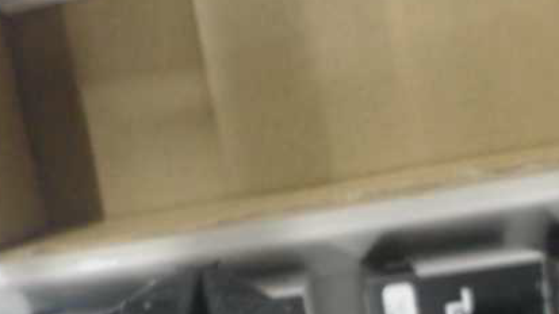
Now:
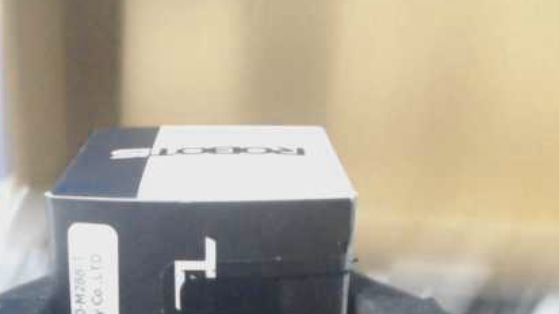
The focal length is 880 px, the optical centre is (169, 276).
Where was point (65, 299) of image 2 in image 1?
moved
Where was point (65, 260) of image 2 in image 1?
moved
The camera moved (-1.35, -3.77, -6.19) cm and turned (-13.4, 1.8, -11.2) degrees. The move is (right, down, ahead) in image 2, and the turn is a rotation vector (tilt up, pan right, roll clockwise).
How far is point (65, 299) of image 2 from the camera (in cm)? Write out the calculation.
In image 1: it moved, so can't triangulate
Depth ≈ 13.7 cm
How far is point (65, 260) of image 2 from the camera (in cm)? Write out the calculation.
In image 1: it moved, so can't triangulate
Depth ≈ 13.5 cm
